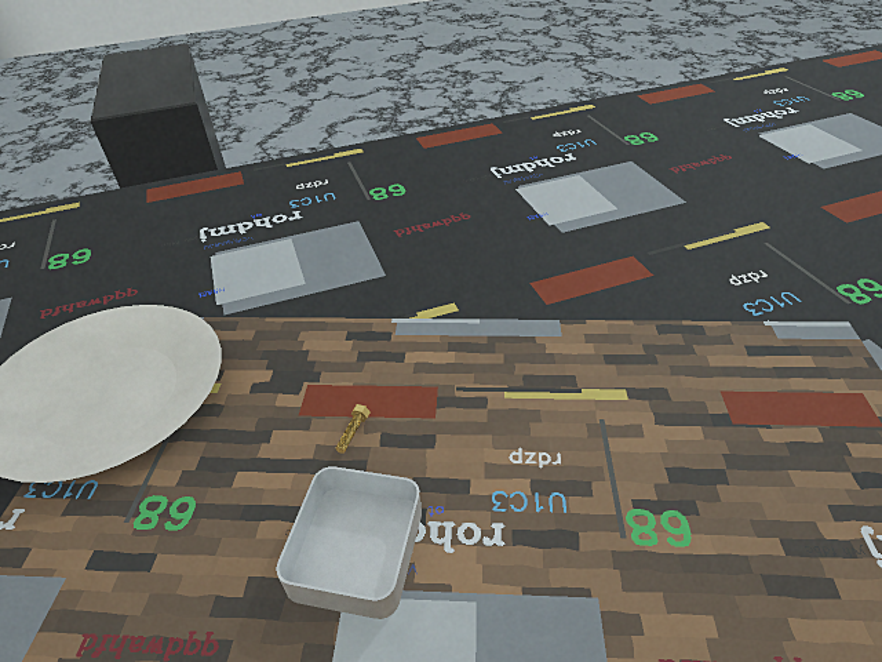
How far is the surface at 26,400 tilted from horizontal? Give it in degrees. around 22 degrees
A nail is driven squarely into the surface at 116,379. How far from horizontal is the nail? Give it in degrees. around 90 degrees
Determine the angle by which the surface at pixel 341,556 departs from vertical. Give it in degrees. around 90 degrees
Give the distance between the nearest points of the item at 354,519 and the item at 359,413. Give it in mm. around 28 mm
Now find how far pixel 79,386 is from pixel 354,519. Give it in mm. around 288 mm
